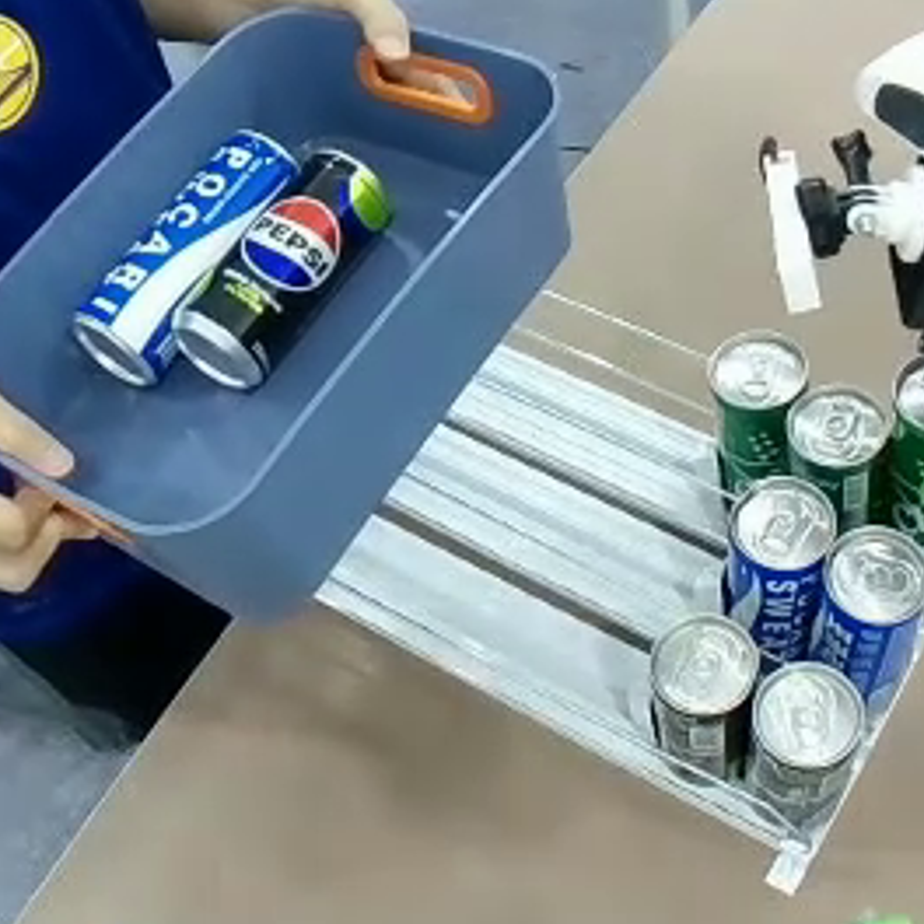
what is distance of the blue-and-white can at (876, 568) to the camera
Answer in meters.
0.577 m

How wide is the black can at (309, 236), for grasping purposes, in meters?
0.046 m

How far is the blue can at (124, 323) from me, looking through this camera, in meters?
0.561 m

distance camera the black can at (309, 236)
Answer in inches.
22.3 in

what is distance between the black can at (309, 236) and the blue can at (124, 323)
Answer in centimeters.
9.5 cm

